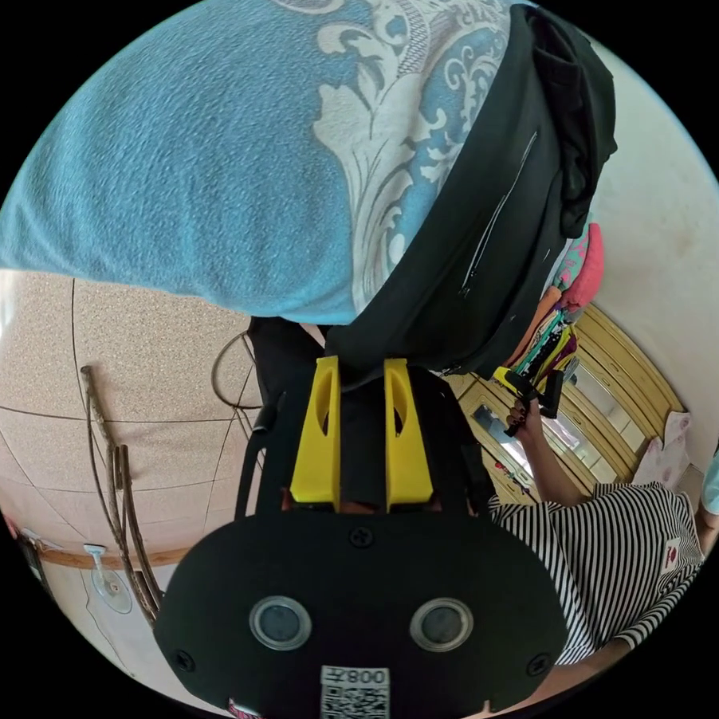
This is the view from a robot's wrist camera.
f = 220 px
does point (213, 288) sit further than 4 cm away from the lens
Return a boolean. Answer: True
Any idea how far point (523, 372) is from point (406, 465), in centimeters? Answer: 94.2
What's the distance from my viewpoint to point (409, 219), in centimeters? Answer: 10.7
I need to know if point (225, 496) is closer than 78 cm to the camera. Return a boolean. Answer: False
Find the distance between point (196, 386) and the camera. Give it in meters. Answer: 0.665
